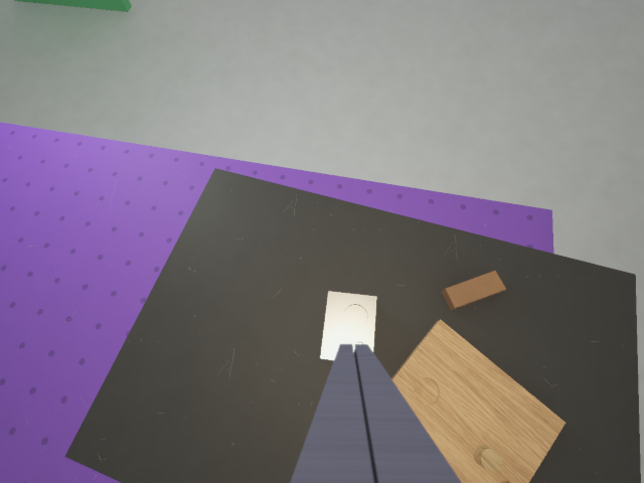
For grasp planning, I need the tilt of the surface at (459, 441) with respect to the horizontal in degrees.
About 0°.

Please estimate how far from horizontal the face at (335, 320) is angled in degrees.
About 0°.

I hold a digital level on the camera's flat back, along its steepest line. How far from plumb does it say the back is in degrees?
About 67°.

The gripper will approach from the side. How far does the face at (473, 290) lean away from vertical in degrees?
About 90°.

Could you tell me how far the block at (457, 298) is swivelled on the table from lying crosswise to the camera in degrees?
About 19°.

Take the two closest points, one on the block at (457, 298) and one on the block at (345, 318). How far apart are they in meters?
About 0.094 m.

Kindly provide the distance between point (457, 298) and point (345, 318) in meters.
About 0.152 m.

